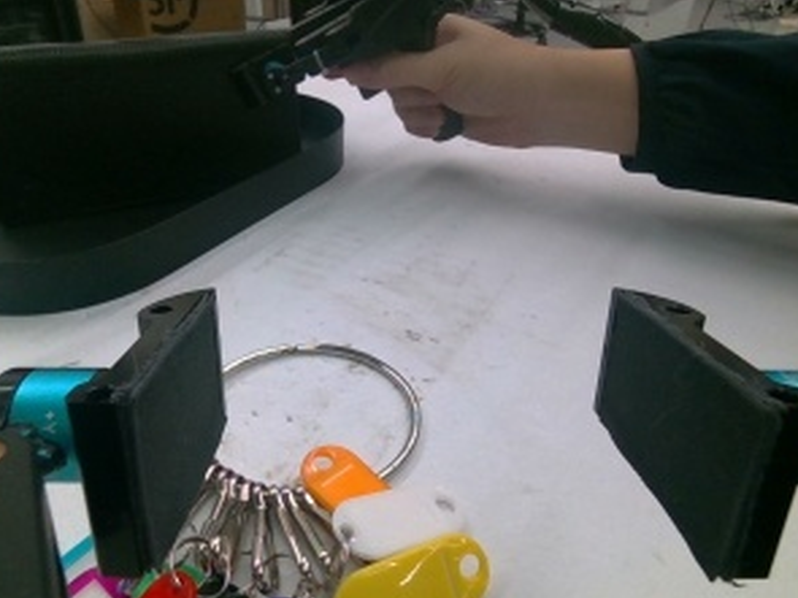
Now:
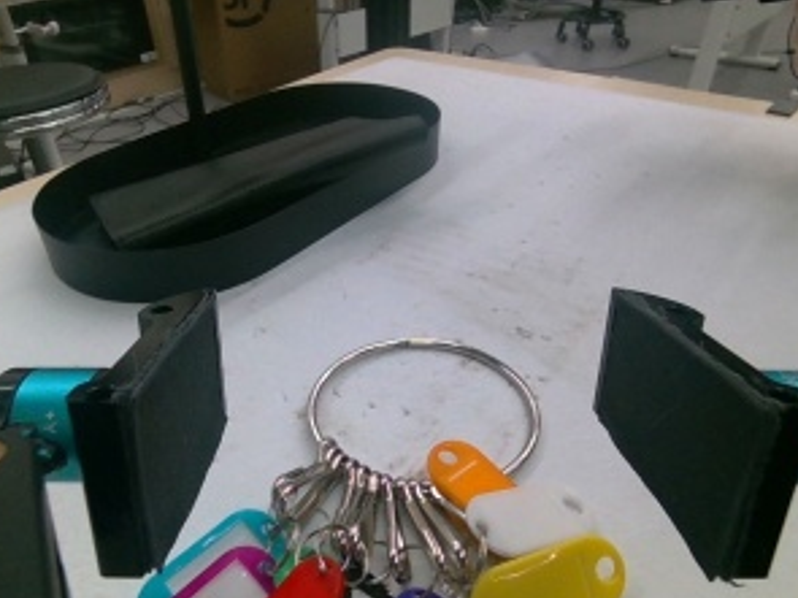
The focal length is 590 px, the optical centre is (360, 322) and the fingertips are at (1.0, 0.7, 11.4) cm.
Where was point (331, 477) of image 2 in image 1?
[203, 488]
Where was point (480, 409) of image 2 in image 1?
[363, 413]
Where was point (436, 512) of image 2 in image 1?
[308, 518]
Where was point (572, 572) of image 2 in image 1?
[436, 571]
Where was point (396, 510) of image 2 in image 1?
[267, 518]
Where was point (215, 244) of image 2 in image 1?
[102, 252]
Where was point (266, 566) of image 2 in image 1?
[125, 585]
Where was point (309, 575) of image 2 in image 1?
[163, 591]
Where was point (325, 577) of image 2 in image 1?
[178, 593]
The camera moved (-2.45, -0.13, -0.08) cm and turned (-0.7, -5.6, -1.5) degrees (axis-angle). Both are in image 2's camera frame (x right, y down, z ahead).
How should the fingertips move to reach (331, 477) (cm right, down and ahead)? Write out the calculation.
In image 1: (203, 488)
Lens distortion: small
With the camera's turn undone = (203, 488) rotated by (0.7, 5.6, 1.5) degrees = (260, 474)
Disparity in x = 260 - 331 = -71 px
Pixels from centre = 260 - 360 = -100 px
Depth = (focal length · move right - pixels from centre · move ahead) / disparity = (590 · (-2.45) - (-100) · (-0.08)) / (-71) = (-1445.5 - 8) / (-71) = -1453.5 / (-71) = 20.5 cm
Right of the camera = (x - centre x) · depth / focal length = (331 - 360) · 20.5 / 590 = -1.0 cm
Down from the camera = (y - centre y) · depth / focal length = (477 - 322) · 20.5 / 590 = 5.4 cm
Offset = (right, down, depth) - fingertips = (-1.0, 5.4, 20.5) - (1.0, 0.7, 11.4) = (-2.0, 4.7, 9.1) cm
Would closing now pinch that exact spot? no
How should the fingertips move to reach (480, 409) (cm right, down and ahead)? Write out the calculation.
In image 1: (363, 413)
Lens distortion: small
With the camera's turn undone = (363, 413) rotated by (0.7, 5.6, 1.5) degrees = (419, 407)
Disparity in x = 419 - 480 = -61 px
Pixels from centre = 419 - 360 = 59 px
Depth = (focal length · move right - pixels from centre · move ahead) / disparity = (590 · (-2.45) - 59 · (-0.08)) / (-61) = (-1445.5 - (-4.72)) / (-61) = -1440.78 / (-61) = 23.6 cm
Right of the camera = (x - centre x) · depth / focal length = (480 - 360) · 23.6 / 590 = 4.8 cm
Down from the camera = (y - centre y) · depth / focal length = (409 - 322) · 23.6 / 590 = 3.5 cm
Offset = (right, down, depth) - fingertips = (4.8, 3.5, 23.6) - (1.0, 0.7, 11.4) = (3.8, 2.8, 12.2) cm
Would closing now pinch that exact spot? no
